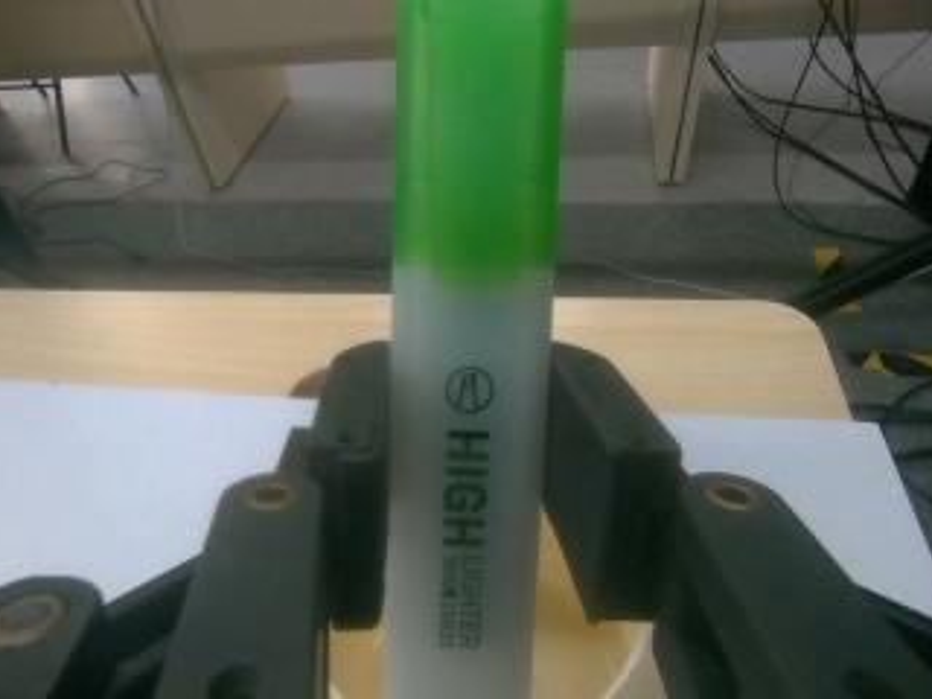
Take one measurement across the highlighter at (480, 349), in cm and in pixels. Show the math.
Physical size: about 2.2 cm
Edge pixels: (390, 347), (547, 351)
Size in pixels = sqrt((547 - 390)^2 + (351 - 347)^2) = 157 px
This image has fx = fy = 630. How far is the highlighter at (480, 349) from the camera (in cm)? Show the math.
Depth = focal length * physical size / size in pixels = 630 * 2.2 / 157 = 8.8 cm
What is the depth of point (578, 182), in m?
1.49
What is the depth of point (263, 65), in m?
1.41
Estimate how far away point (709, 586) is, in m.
0.06
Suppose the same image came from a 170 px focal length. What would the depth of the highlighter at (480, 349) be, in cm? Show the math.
Depth = focal length * physical size / size in pixels = 170 * 2.2 / 157 = 2.4 cm
